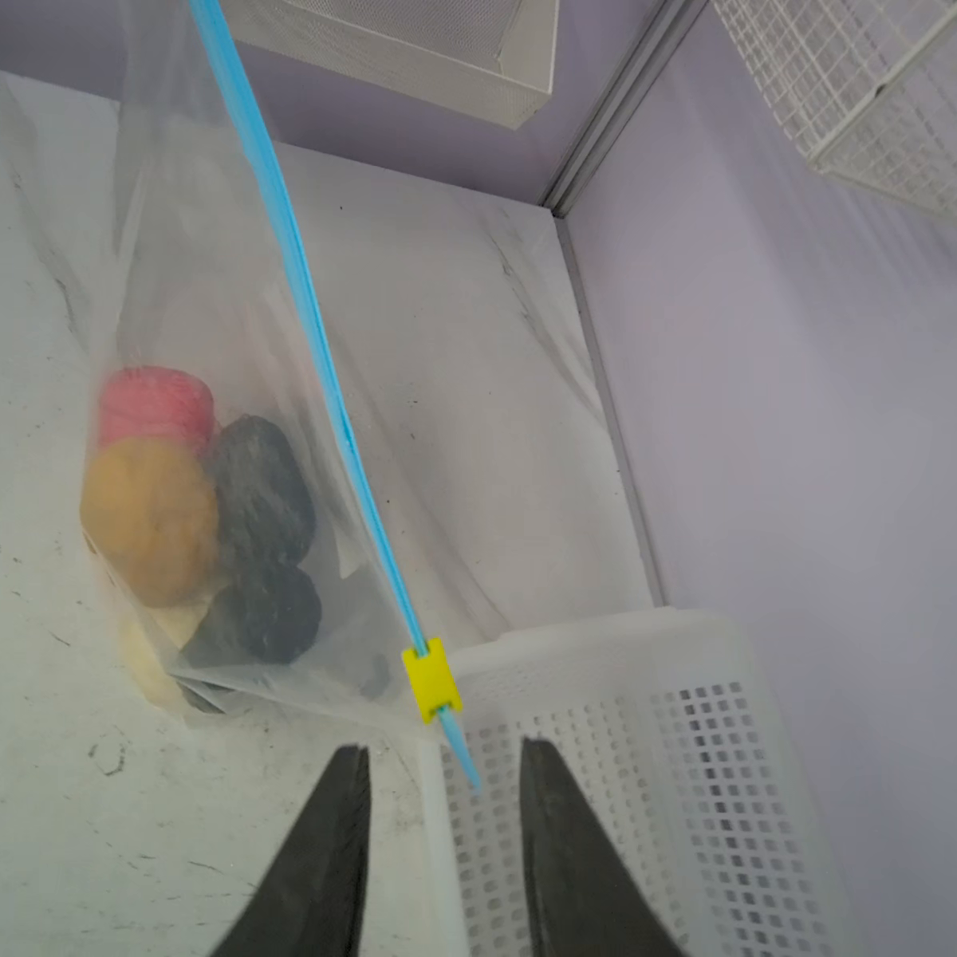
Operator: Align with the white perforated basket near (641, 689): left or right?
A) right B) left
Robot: A
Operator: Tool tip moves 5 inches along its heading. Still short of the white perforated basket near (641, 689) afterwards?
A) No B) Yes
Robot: B
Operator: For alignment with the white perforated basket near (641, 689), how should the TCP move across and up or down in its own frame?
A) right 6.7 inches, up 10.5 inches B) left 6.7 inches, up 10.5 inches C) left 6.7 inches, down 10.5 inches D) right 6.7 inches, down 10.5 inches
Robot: D
